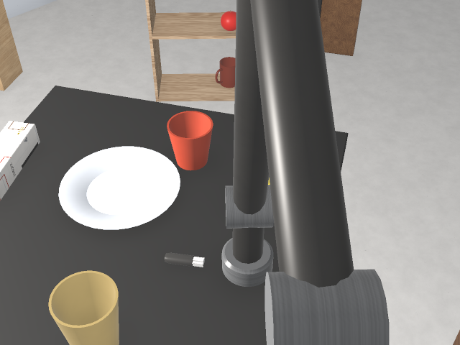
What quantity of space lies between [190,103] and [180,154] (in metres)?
1.589

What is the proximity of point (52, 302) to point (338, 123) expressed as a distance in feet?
6.198

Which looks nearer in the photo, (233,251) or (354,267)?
(233,251)

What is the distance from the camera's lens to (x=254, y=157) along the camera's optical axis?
1.983 feet

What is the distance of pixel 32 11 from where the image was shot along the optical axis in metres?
3.126

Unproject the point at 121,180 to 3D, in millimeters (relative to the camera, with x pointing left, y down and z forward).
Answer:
(174, 13, 944)

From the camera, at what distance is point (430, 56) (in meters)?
2.782

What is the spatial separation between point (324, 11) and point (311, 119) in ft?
8.130

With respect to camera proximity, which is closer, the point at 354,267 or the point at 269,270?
the point at 269,270

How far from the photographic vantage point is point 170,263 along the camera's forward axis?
821 mm

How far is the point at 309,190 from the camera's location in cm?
31.5

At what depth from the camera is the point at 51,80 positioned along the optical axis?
2.643 m

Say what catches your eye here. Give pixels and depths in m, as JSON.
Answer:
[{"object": "plate", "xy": [119, 187], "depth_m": 0.932}, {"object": "plug", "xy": [184, 259], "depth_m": 0.815}]

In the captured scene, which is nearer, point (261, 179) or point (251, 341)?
point (261, 179)

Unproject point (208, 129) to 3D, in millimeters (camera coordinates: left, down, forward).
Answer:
(36, -71, 958)

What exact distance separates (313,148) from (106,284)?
0.442m

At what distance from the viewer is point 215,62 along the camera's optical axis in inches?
108.09

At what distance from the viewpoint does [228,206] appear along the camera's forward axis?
709mm
